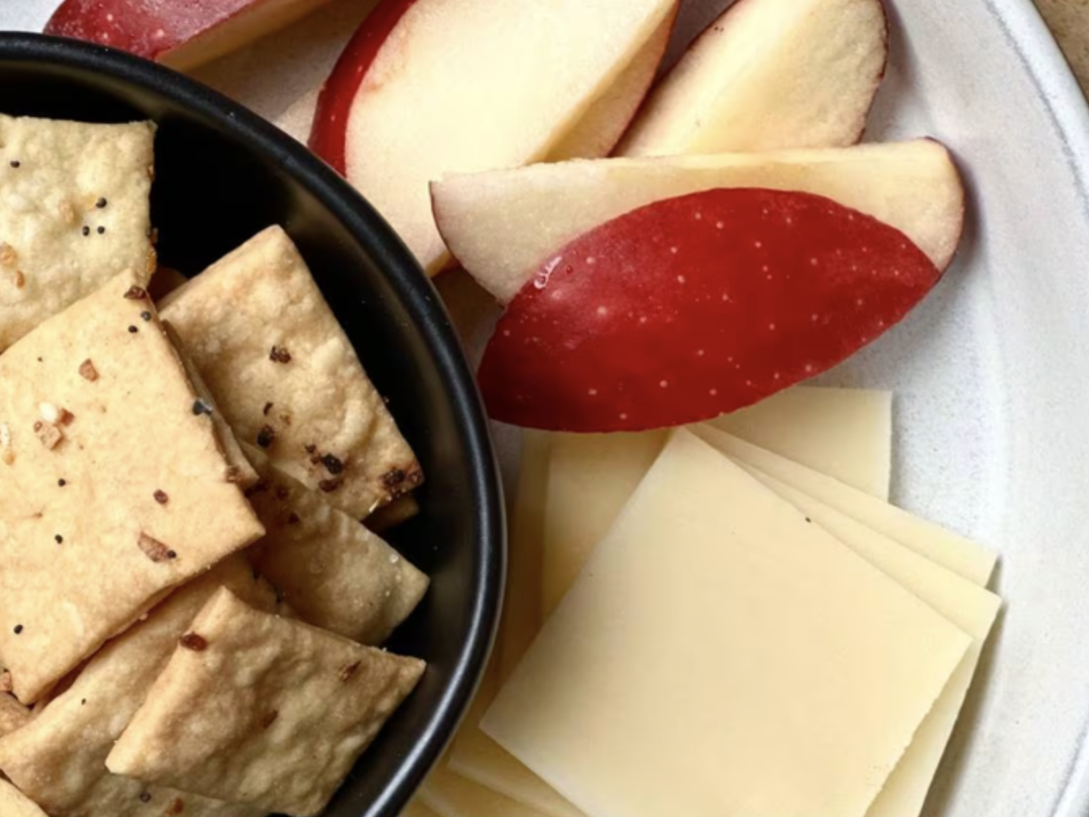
**From this vantage point, how far off is the sliced apple at (624, 184)? Answer in a sentence.**
The sliced apple at (624, 184) has a depth from the camera of 36.8 cm.

**please estimate depth for the square cracker at (85, 482)
Answer in a sentence.**
Looking through the camera, the square cracker at (85, 482) is about 33.9 cm away.

**The sliced apple at (624, 184) is how far from the bowl rim at (378, 806)? Answer in a sentence.**
The segment joining the bowl rim at (378, 806) and the sliced apple at (624, 184) has a length of 10.0 cm.

**So how far away from us is the bowl rim at (378, 806) in this picture? Answer in a sentence.**
Relative to the camera, the bowl rim at (378, 806) sits at a depth of 34.0 cm.

**i need the depth for the point at (533, 485)
Answer in a sentence.**
The point at (533, 485) has a depth from the camera of 38.9 cm.

**Camera-to-point at (210, 207) range? Answer in a sentence.**
The camera sees the point at (210, 207) at a depth of 36.7 cm.

**Give the depth of the point at (1006, 113) relative to the camera. Answer in a sentence.**
The point at (1006, 113) sits 37.0 cm from the camera.

